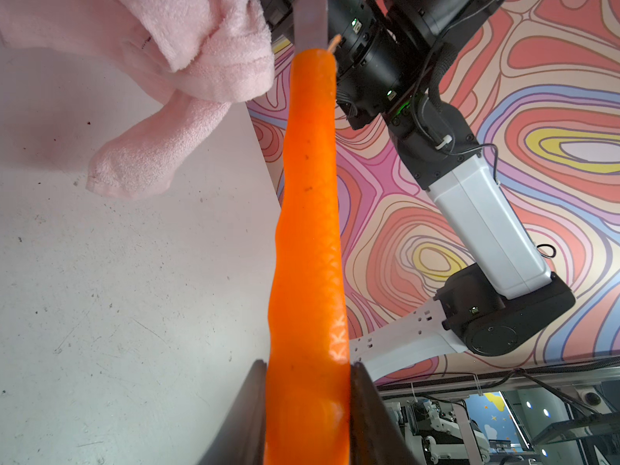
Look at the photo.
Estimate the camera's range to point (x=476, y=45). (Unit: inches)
23.9in

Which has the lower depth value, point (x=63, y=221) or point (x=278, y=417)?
Point (x=278, y=417)

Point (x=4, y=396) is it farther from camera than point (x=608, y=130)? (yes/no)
No

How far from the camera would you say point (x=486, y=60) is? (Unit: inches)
23.8in

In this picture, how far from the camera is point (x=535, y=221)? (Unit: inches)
24.4in

